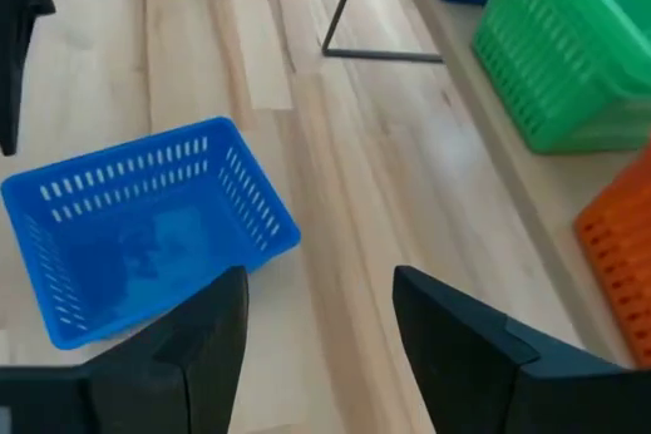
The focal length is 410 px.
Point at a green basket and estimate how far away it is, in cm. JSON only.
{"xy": [582, 44], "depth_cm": 17.8}
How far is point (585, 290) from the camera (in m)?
0.18
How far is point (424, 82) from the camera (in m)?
0.47
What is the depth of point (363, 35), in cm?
48.0
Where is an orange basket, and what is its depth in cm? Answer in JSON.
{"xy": [635, 221], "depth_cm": 16.8}
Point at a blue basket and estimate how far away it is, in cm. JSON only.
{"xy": [138, 216], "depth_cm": 30.7}
